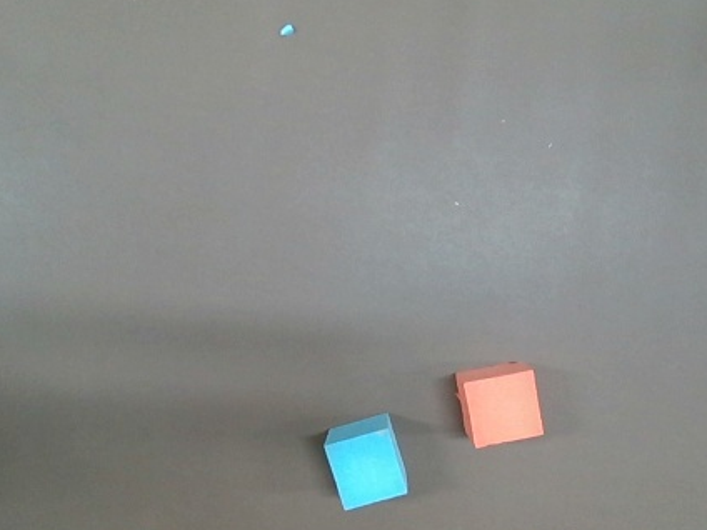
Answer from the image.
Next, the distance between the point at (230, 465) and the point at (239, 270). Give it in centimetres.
Approx. 18.7 centimetres.
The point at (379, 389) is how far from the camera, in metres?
Approx. 0.607 metres.
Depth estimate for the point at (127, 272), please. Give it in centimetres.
Approx. 61.7 centimetres.
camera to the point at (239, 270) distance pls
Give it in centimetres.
Approx. 61.2 centimetres.
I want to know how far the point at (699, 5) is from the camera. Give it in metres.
Approx. 0.592 metres.
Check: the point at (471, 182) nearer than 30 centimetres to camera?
No.
